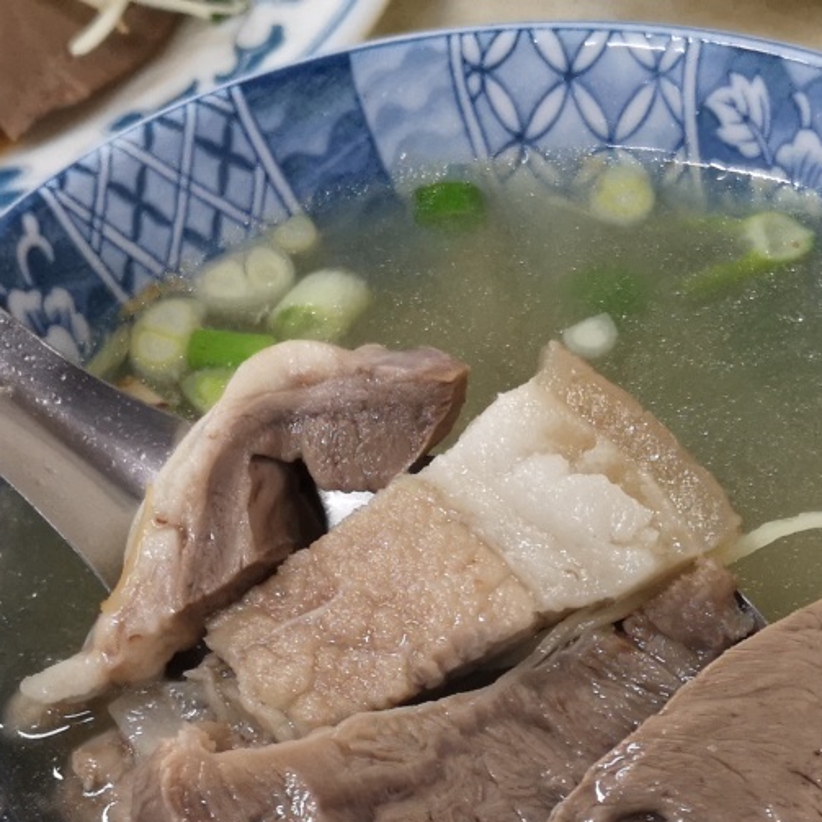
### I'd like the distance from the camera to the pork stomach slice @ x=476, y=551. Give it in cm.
23.3 cm

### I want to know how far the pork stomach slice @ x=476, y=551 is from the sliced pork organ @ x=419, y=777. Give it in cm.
2.5 cm

